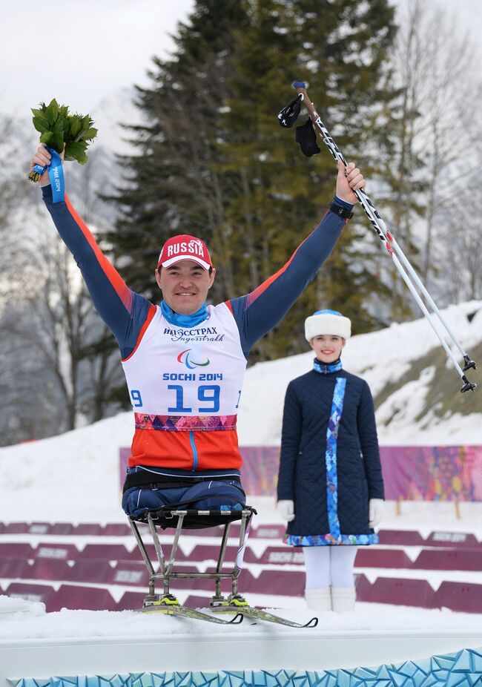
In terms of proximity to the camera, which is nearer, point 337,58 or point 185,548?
point 185,548

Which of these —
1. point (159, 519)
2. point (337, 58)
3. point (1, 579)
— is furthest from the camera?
point (337, 58)

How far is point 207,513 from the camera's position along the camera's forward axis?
21.0 ft

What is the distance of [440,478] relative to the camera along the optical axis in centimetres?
2689

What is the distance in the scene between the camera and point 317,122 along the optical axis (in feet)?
27.0

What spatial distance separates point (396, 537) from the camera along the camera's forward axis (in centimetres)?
2266

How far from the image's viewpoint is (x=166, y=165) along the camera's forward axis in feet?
245

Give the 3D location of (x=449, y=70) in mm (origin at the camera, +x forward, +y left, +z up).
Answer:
(60844, -6021, 7888)

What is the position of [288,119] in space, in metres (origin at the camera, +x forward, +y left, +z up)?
(8.33, -0.19, 0.89)

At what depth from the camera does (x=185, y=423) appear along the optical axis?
6754 millimetres

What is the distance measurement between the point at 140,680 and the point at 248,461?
2800 centimetres

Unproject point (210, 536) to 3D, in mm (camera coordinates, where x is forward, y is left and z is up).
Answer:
(27453, 392, -2513)

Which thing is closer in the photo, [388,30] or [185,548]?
[185,548]

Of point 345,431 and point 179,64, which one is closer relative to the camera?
point 345,431

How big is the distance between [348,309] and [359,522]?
5380cm

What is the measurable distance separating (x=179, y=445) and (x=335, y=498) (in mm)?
5225

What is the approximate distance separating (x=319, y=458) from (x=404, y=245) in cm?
5068

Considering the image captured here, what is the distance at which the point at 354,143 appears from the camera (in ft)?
212

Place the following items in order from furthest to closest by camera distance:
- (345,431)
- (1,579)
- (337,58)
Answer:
(337,58)
(1,579)
(345,431)

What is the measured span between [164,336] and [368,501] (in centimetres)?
525

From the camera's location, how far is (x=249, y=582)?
18.2 metres

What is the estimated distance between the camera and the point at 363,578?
662 inches

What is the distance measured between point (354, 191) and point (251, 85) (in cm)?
6157
